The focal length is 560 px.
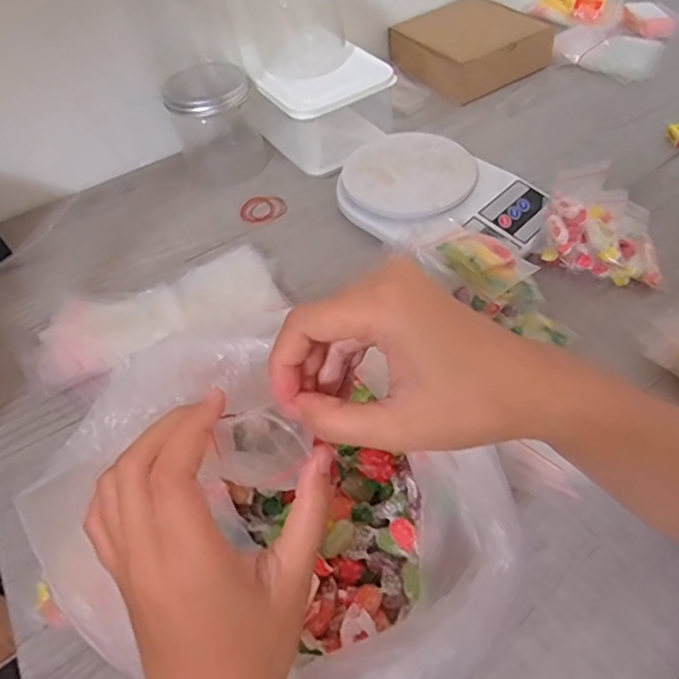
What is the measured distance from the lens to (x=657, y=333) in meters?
0.410

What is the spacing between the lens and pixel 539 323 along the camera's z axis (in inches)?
17.12

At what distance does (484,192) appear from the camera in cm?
53.5

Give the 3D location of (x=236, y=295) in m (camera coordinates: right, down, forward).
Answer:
(-0.086, -0.040, 0.486)

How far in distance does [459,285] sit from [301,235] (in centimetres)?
20.3

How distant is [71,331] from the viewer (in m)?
0.479

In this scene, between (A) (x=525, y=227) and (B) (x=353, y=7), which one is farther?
(B) (x=353, y=7)

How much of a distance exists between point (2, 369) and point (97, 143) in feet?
0.948

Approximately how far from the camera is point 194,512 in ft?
0.704

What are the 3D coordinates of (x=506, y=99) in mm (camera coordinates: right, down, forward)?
(208, -301, 659)

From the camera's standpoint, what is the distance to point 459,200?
528 mm

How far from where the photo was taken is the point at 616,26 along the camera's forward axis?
0.757 meters

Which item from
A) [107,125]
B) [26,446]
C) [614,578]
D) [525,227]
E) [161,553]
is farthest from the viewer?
[107,125]

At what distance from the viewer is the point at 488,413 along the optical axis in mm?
215

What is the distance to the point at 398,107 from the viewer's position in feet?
2.170

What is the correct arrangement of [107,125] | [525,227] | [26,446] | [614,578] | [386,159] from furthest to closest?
[107,125] → [386,159] → [525,227] → [26,446] → [614,578]

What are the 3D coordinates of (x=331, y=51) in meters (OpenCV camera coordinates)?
(-0.009, -0.326, 0.604)

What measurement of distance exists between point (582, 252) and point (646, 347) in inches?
3.83

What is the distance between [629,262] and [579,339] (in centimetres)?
9.6

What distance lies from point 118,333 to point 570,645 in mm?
389

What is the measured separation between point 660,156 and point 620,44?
207 mm

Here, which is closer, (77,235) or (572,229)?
(572,229)
